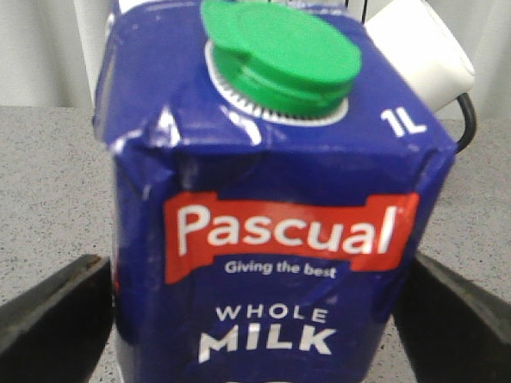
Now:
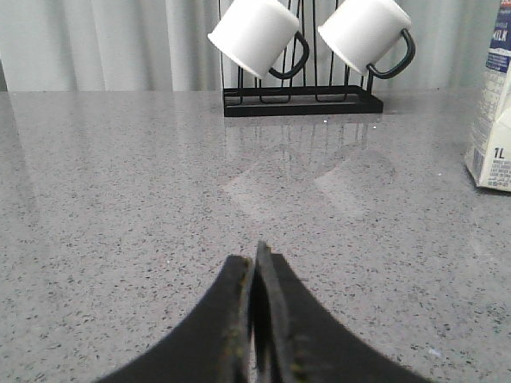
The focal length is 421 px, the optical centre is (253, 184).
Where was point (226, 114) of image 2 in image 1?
hidden
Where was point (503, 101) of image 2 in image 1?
out of view
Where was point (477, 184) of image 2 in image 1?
out of view
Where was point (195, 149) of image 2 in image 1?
hidden
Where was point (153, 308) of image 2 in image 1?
out of view
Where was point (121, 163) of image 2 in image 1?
out of view
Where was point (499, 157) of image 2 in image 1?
out of view
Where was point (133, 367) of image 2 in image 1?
on the gripper
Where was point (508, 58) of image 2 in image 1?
out of view
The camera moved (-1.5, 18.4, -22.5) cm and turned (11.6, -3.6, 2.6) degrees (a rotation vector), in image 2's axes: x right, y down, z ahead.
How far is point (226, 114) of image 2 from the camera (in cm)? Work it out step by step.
In image 1: hidden, so can't triangulate
Estimated depth ~ 58.3 cm
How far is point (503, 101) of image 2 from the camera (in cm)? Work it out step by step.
In image 1: out of view, so can't triangulate
Estimated depth ~ 32.2 cm
